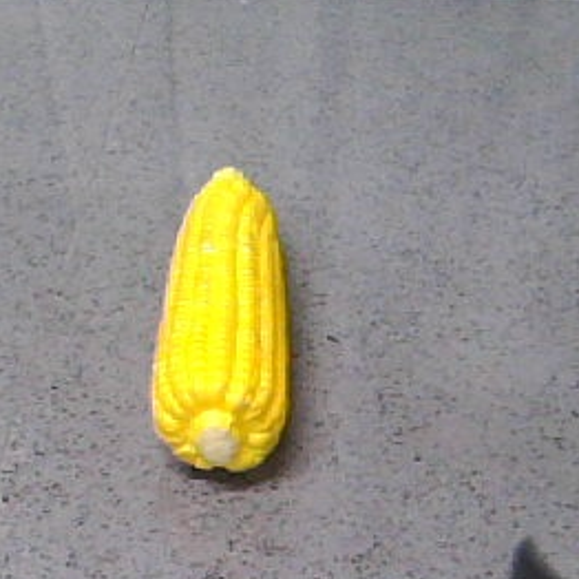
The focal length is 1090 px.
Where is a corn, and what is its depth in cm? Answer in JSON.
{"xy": [224, 343], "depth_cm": 38.2}
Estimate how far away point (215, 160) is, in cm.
57.0
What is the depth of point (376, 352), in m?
0.450
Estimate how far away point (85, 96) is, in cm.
62.6
